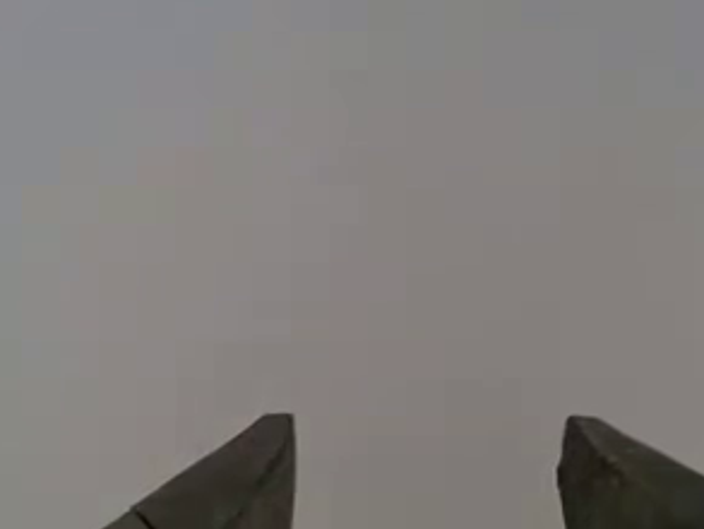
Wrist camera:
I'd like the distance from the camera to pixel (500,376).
roughly 0.240 metres
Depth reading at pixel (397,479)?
roughly 0.232 metres
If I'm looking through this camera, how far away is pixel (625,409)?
roughly 0.241 metres
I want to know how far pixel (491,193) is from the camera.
roughly 0.252 metres
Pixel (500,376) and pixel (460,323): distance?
roughly 0.021 metres
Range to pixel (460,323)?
roughly 0.243 metres
